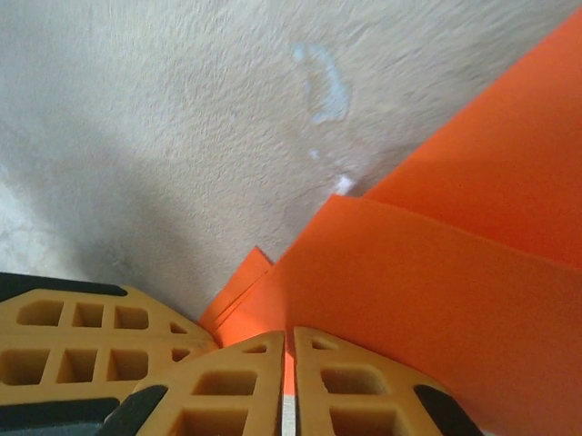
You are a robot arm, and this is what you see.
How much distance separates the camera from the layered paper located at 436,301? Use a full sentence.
The z-distance from the camera to the layered paper located at 436,301 is 6.3 centimeters.

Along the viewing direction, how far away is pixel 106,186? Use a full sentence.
The camera is separated from pixel 106,186 by 11.9 centimeters.

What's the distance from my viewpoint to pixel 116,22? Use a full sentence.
Pixel 116,22 has a depth from the camera of 8.6 centimeters.

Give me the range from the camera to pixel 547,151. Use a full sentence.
From the viewpoint of this photo, pixel 547,151 is 4.7 centimeters away.

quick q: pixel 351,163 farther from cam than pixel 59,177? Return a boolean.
False

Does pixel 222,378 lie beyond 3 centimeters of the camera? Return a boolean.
True

